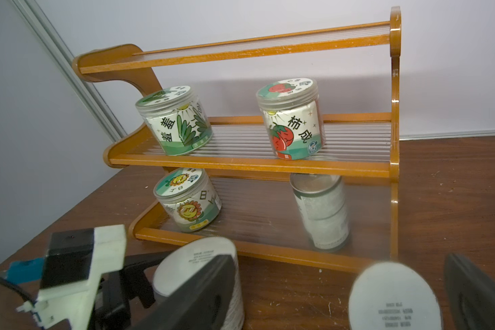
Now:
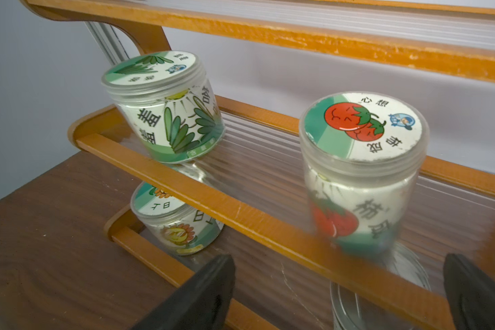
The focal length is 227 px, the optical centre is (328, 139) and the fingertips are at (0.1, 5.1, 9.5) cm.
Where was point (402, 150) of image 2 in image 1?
[302, 91]
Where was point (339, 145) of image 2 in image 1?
[275, 95]
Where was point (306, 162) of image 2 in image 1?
[262, 109]
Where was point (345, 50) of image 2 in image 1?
[266, 52]
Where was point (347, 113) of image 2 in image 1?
[279, 86]
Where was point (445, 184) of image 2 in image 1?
[351, 123]
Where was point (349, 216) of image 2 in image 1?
[288, 131]
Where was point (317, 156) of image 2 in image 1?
[265, 101]
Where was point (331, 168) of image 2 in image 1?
[271, 104]
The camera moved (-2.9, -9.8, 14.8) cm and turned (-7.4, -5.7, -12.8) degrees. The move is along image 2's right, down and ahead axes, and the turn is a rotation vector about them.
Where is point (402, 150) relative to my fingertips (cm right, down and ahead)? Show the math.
Same point in image 1: (302, 91)
Lens distortion: small, but non-square pixels can throw off triangulation
Depth by eye ≈ 12.0 cm
Right of the camera = (x − centre x) × depth / focal length = (402 − 328) × 12.0 / 227 = 3.9 cm
Down from the camera = (y − centre y) × depth / focal length = (150 − 139) × 12.0 / 227 = 0.6 cm
Offset = (right, down, depth) − fingertips = (3.9, 0.6, 12.0) − (0.1, 5.1, 9.5) = (3.8, -4.5, 2.5) cm
Would closing now pinch that exact spot? no
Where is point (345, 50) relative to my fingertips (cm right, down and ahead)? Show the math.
Same point in image 1: (266, 52)
Lens distortion: small, but non-square pixels can throw off triangulation
Depth by eye ≈ 9.8 cm
Right of the camera ≈ 0.7 cm
Down from the camera ≈ -3.6 cm
Offset = (right, down, depth) − fingertips = (0.7, -3.6, 9.8) − (0.1, 5.1, 9.5) = (0.6, -8.7, 0.3) cm
Would closing now pinch that exact spot? no
